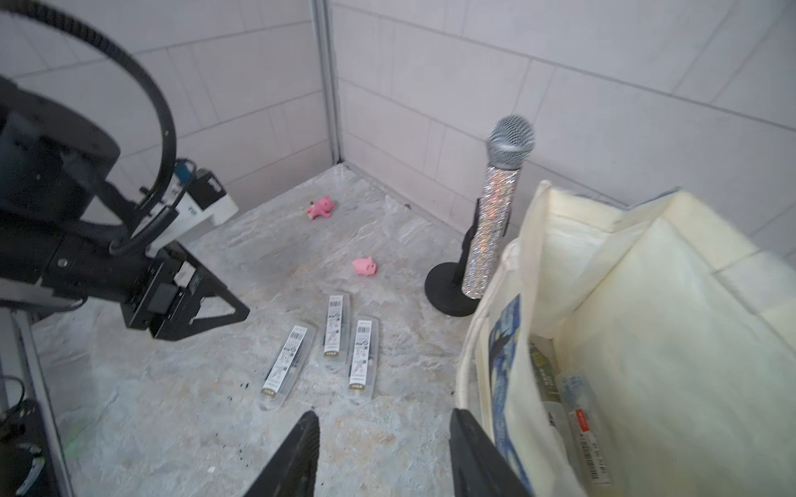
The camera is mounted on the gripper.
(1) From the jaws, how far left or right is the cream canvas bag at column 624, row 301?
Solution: 0.277 meters to the right
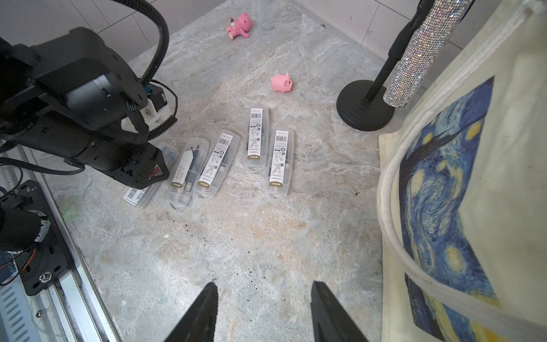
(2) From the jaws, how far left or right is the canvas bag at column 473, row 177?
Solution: 0.162 meters to the right
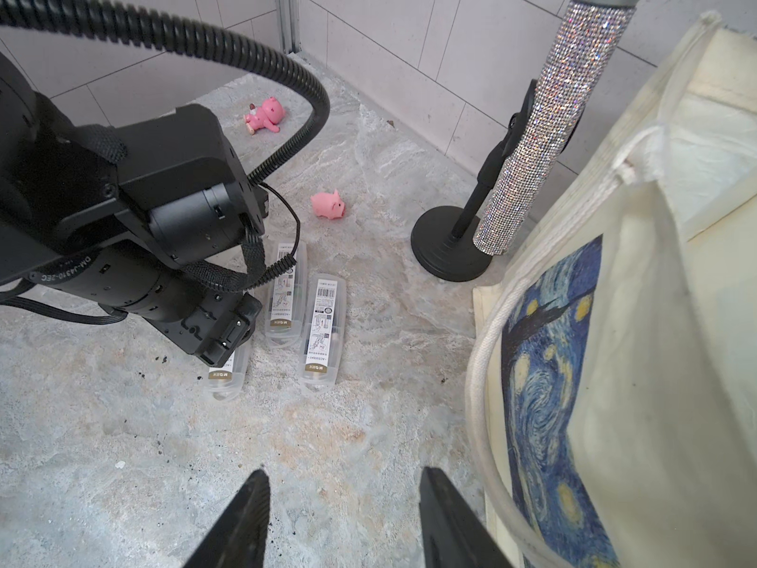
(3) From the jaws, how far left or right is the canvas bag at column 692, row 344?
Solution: 0.115 meters to the right
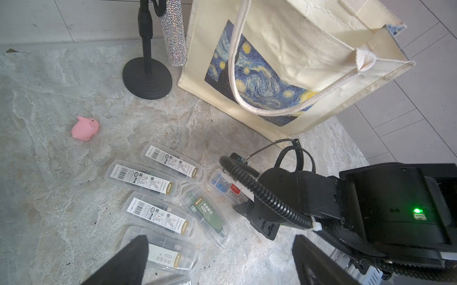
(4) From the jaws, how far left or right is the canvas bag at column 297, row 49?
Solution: 0.105 meters to the right
